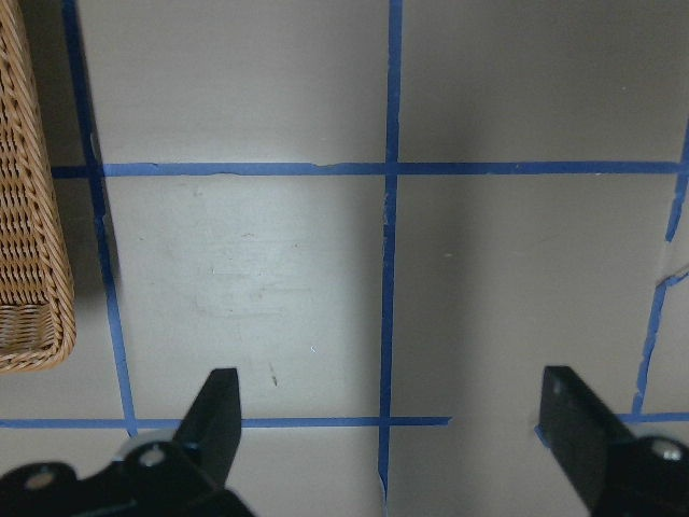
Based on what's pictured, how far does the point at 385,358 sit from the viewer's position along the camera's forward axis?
0.453 m

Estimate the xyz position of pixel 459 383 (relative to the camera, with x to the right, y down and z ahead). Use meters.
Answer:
(0.097, 0.117, 0.463)

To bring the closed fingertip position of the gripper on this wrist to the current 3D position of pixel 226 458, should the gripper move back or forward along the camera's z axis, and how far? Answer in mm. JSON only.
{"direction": "back", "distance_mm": 30}

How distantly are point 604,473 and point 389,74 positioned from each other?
1.085 feet

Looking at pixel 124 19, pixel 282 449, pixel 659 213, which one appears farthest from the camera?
pixel 282 449

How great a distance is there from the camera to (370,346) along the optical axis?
449 mm

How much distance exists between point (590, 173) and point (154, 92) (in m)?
0.347

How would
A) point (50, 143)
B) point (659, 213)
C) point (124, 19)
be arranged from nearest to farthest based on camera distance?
1. point (124, 19)
2. point (50, 143)
3. point (659, 213)

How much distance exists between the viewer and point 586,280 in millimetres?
433

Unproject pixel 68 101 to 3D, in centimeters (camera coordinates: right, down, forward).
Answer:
(-21.6, -11.7, 38.0)

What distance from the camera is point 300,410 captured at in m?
0.468

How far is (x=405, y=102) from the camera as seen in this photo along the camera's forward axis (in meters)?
0.386

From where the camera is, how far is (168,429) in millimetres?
472

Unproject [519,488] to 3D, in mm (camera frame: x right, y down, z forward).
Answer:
(165, 231, 501)

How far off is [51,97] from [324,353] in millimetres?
299

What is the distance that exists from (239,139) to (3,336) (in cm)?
24.3

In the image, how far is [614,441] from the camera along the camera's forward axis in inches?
4.18

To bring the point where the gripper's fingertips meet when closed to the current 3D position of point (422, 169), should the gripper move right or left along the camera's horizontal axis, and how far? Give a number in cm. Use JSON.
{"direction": "right", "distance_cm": 4.4}

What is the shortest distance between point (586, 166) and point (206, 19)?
312 millimetres

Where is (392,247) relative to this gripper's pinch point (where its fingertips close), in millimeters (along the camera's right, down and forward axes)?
(21, -47, 262)

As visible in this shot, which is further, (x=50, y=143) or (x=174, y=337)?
(x=174, y=337)

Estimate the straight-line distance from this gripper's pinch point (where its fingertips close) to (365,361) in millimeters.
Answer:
300

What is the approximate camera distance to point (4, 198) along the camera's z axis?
1.260 feet

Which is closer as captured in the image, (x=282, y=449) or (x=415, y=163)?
(x=415, y=163)

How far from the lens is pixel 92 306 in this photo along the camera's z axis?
0.432 m

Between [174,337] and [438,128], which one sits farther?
[174,337]

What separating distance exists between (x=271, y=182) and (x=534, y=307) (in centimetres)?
24.9
